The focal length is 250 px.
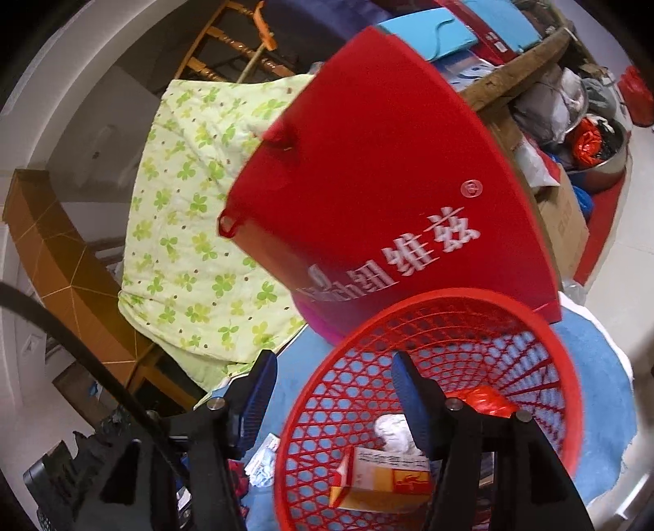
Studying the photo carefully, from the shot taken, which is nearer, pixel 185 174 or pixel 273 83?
pixel 273 83

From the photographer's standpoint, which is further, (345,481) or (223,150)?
(223,150)

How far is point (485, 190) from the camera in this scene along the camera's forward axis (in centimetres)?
14.6

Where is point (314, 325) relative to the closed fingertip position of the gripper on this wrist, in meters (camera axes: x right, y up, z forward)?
(-0.037, -0.046, 0.424)

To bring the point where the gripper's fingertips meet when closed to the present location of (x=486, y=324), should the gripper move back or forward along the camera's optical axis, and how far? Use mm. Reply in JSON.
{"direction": "forward", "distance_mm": 38}

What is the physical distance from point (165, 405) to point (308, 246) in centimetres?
131.9

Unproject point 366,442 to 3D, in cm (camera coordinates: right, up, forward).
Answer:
(3.8, -16.8, 23.5)

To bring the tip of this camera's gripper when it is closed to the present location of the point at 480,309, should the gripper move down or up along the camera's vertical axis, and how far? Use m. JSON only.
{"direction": "up", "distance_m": 0.020}

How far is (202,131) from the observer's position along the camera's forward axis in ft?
2.49

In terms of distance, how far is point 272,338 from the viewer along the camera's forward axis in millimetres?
946

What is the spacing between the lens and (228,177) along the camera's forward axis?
75.1 cm

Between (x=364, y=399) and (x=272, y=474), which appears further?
(x=272, y=474)

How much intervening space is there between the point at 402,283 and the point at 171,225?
3.819ft

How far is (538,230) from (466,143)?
0.11 meters

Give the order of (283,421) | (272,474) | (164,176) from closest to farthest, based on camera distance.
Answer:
1. (272,474)
2. (283,421)
3. (164,176)

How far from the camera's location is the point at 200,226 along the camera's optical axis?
100.2 centimetres

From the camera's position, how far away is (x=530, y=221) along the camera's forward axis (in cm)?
14.8

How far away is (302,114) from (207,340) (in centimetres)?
107.2

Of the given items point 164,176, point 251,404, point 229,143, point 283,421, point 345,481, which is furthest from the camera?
point 164,176

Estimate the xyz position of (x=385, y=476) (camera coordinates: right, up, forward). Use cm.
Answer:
(4.5, -15.8, 16.3)

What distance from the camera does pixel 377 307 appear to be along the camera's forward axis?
0.27 m

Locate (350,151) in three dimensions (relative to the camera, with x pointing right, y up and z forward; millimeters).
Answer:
(13, 93, 154)

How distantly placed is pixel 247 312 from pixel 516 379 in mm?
1021

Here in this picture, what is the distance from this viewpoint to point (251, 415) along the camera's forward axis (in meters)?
0.08

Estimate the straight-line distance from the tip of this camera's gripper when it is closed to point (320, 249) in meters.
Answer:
0.12

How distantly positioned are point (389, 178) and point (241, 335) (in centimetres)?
97.1

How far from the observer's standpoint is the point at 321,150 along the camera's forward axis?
0.16m
